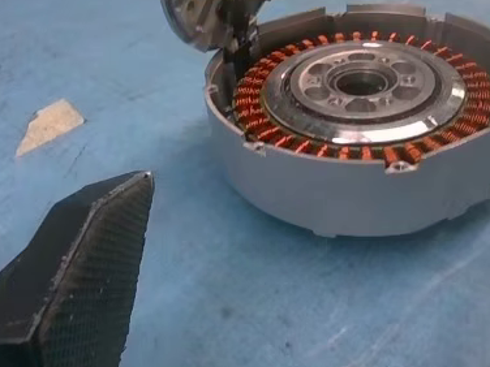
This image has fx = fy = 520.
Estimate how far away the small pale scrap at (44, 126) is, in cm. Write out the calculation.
Actual size ≈ 2.4 cm
Opposite edges: (21, 139), (76, 109)
Apparent size = sqrt((76 - 21)^2 + (139 - 109)^2) = 63 px
Depth = focal length * actual size / apparent size = 520 * 2.4 / 63 = 19.8 cm
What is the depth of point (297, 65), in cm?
16.9
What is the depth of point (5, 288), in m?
0.065
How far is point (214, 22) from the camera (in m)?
0.154
